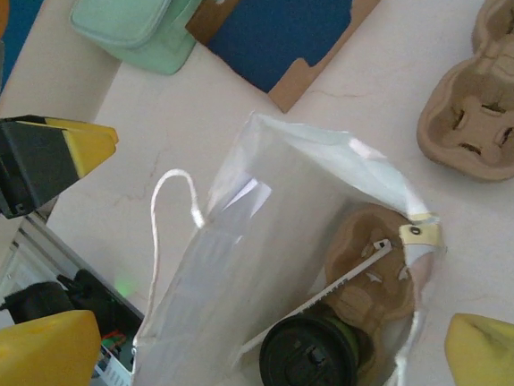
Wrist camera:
Q: Would telling the robot to swing its gripper leftward in the camera frame send it away from it or toward it, with respect to the pulp carrier?
A: away from it
Q: Which way does the pulp carrier travel if it's shoved outward, away from the photo's middle, left or right?
A: right
